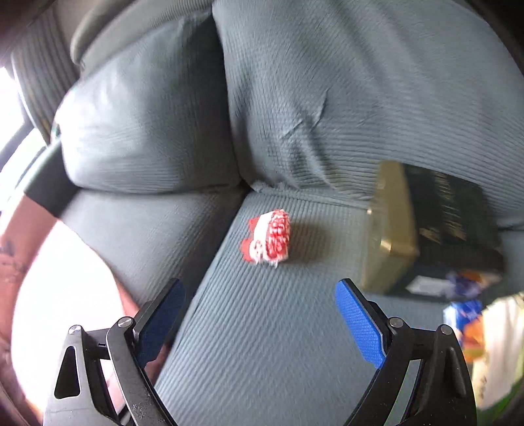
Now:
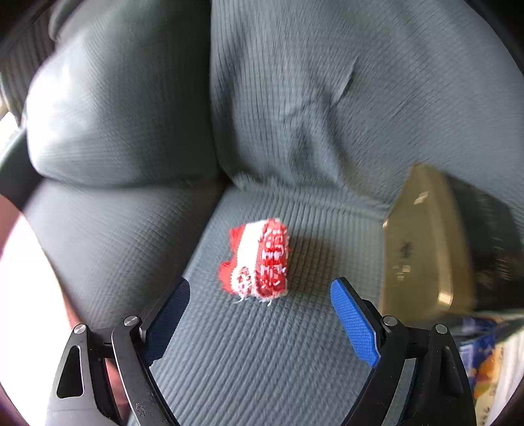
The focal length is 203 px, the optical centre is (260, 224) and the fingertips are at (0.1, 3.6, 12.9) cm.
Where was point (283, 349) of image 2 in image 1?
[286, 300]
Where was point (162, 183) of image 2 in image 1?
[196, 189]
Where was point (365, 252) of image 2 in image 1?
[352, 232]
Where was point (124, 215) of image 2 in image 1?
[165, 214]
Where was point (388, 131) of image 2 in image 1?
[356, 141]
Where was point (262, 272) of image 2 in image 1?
[270, 241]
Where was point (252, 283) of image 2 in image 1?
[263, 249]
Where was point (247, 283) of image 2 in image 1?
[260, 250]
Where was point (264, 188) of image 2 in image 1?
[275, 191]
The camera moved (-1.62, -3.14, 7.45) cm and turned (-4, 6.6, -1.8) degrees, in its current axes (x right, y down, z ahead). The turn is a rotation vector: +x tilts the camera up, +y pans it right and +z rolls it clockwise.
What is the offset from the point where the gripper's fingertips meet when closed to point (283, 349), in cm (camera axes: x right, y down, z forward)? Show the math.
Same point in image 1: (286, 300)
Lens distortion: too large to triangulate
Depth ≈ 14.1 cm
Right of the camera ≈ 1.9 cm
Down from the camera ≈ 10.1 cm
Offset = (right, down, depth) - fingertips = (1.9, 10.1, 14.1) - (0.1, 3.6, 12.9) = (1.8, 6.5, 1.2) cm
Is that point where the fingertips would close? no
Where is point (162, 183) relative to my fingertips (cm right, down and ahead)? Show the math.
Same point in image 1: (196, 189)
Lens distortion: too large to triangulate
Depth ≈ 24.3 cm
Right of the camera ≈ -12.9 cm
Down from the camera ≈ -5.4 cm
Offset = (right, down, depth) - fingertips = (-12.9, -5.4, 24.3) - (0.1, 3.6, 12.9) = (-13.0, -9.0, 11.4) cm
Is that point where the fingertips would close? no
